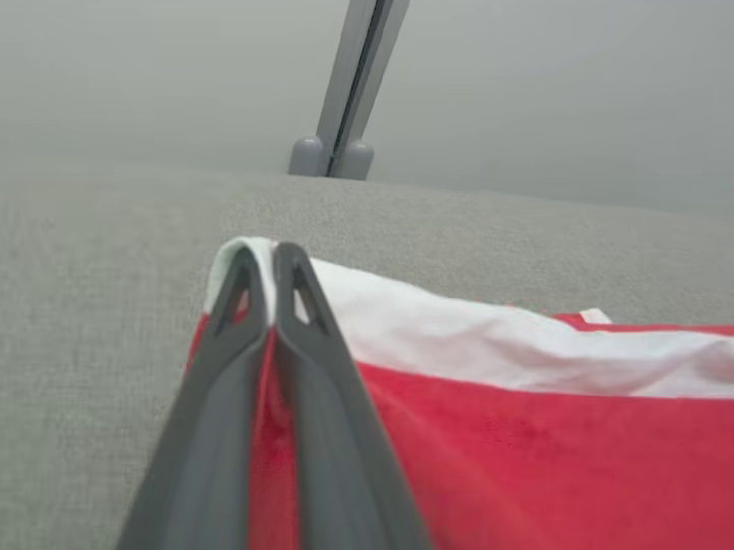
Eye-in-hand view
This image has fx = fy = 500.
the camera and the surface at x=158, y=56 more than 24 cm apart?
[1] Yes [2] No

1

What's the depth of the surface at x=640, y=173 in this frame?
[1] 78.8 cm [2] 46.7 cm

1

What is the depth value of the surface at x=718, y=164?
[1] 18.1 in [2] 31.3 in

2

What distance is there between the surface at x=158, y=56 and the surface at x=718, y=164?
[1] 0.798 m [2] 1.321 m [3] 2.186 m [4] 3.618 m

1

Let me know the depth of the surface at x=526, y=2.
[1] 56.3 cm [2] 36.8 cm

1

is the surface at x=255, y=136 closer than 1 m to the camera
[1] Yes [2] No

1

